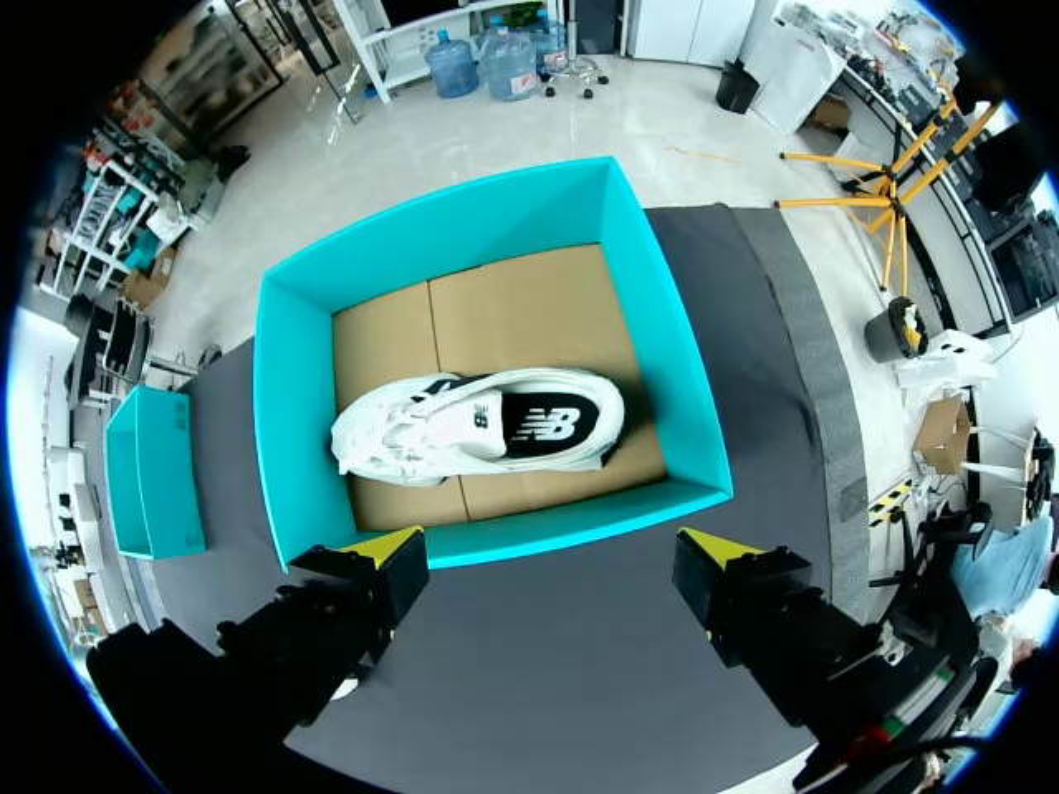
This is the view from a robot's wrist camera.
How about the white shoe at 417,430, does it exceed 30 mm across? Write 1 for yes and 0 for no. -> 1
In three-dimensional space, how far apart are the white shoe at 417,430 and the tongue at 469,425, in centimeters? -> 4.8 cm
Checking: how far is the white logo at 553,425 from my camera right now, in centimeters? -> 30.6 cm
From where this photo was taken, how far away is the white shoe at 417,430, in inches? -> 10.7 in
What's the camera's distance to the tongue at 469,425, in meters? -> 0.263 m
